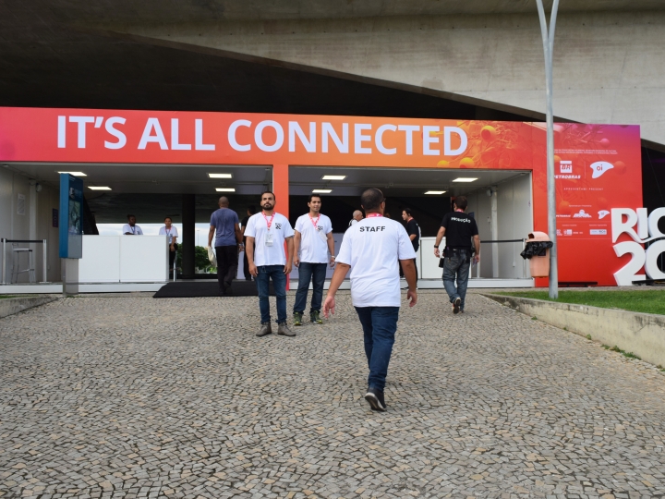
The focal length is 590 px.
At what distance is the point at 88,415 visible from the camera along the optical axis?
4.14 m

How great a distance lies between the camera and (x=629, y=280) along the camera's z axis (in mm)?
14477

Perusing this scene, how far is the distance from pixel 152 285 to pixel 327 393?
9427mm

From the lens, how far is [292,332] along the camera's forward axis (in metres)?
7.21

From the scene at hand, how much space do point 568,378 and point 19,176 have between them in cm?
1382

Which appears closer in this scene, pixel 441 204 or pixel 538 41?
pixel 538 41

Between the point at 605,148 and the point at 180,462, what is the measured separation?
1416 cm

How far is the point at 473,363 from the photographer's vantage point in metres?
5.79

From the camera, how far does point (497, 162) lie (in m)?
14.2

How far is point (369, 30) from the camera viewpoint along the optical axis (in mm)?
17332

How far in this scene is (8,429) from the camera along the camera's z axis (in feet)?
12.6

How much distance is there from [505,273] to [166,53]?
41.0ft

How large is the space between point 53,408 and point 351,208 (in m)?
22.1

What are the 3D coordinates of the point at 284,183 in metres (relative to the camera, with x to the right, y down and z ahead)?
(-1.11, -1.54, 13.70)

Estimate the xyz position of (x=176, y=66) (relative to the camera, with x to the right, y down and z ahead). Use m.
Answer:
(-5.25, -6.18, 19.75)

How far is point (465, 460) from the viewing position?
10.7 feet

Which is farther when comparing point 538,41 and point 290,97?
point 290,97

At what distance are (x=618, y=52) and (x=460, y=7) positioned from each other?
477 cm

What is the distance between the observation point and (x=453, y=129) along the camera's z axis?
14.1 meters

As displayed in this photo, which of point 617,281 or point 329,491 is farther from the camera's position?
point 617,281

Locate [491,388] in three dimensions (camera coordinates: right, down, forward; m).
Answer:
(1.32, 1.15, 4.86)

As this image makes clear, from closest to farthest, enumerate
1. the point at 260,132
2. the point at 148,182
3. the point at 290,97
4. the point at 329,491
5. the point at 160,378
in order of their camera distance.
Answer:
the point at 329,491
the point at 160,378
the point at 260,132
the point at 148,182
the point at 290,97

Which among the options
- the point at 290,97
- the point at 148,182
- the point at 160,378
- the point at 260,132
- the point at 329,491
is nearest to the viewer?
the point at 329,491
